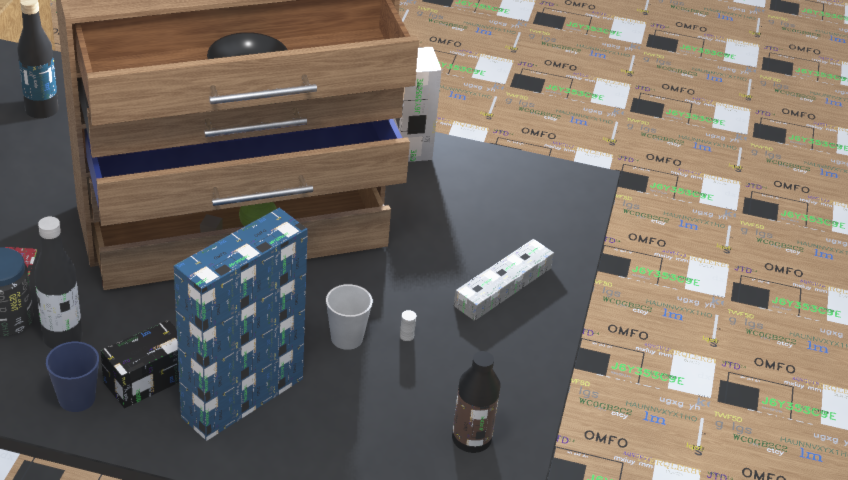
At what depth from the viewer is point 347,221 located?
2405mm

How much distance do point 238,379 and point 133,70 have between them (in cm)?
46.4

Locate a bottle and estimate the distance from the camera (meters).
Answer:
(56,288), 2.165 meters

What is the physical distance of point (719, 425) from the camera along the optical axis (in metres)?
3.488

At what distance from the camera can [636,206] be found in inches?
160.69

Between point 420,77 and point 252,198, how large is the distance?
48.9 cm

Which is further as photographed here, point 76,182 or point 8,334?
point 76,182

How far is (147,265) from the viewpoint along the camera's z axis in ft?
7.659

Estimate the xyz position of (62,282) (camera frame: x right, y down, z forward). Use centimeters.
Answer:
(-53.3, 6.3, 216.3)

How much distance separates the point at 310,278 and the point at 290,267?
1.160 feet

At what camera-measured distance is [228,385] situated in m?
2.102

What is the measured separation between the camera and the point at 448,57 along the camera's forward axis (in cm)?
456.0

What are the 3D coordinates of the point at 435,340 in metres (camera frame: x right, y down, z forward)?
(0.018, 0.159, 2.327)

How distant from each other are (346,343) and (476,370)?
292 mm

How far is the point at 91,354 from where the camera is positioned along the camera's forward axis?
7.058ft

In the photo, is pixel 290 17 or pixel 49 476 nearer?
pixel 290 17

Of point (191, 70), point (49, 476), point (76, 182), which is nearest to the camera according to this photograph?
point (191, 70)

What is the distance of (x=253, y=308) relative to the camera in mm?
2046
